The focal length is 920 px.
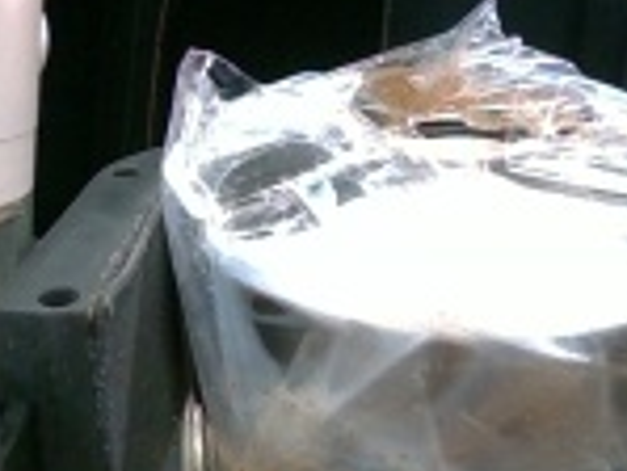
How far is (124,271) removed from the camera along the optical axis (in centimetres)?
7.8

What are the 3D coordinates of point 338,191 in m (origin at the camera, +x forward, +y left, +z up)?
(0.067, -0.002, 0.003)

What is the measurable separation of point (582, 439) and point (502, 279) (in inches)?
0.44

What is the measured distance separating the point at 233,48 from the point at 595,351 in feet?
4.859

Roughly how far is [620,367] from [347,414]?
17 mm

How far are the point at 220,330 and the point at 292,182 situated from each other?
0.012 meters

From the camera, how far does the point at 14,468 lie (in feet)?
0.231

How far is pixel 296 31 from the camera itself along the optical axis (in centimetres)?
144.0

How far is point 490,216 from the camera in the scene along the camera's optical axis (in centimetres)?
6.5

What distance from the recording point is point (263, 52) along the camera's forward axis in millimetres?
1475

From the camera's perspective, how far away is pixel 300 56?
144.8 centimetres

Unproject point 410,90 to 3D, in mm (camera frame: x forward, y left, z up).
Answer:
(80, -9, 13)

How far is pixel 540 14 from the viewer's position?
171.4 cm

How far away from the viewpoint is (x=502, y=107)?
7.7 centimetres

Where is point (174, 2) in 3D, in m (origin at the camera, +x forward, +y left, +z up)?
(1.516, 0.230, 0.392)

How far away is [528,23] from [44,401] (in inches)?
66.75

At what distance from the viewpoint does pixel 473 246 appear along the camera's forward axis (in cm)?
6.2
